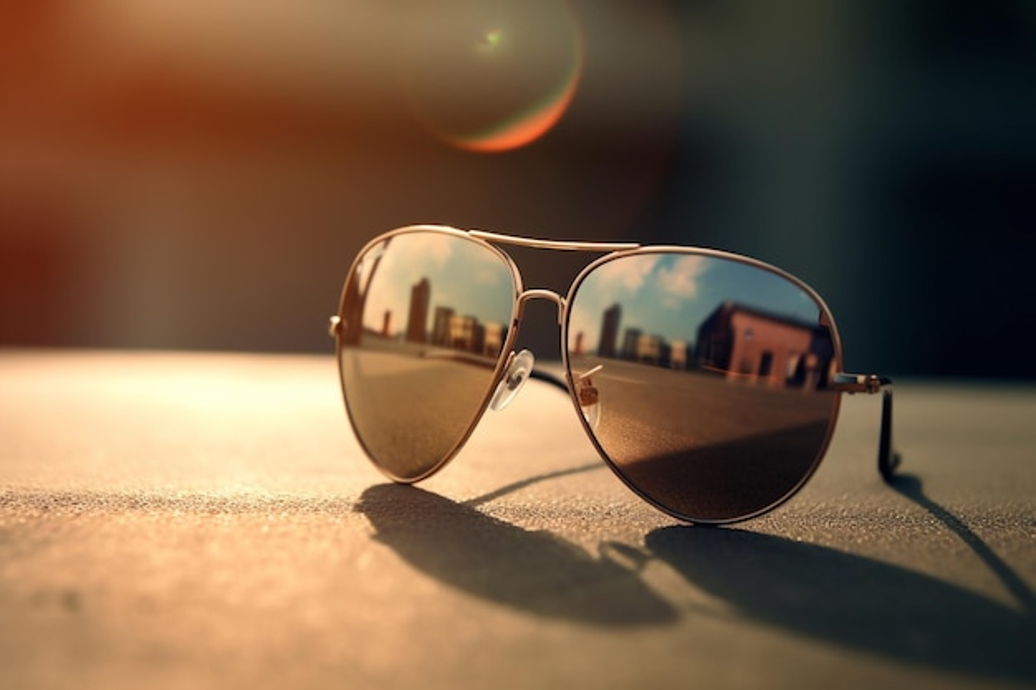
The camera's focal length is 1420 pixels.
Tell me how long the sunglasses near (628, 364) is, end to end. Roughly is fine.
133 millimetres

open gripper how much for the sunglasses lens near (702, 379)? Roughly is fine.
60 millimetres

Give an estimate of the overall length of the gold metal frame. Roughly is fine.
133 millimetres

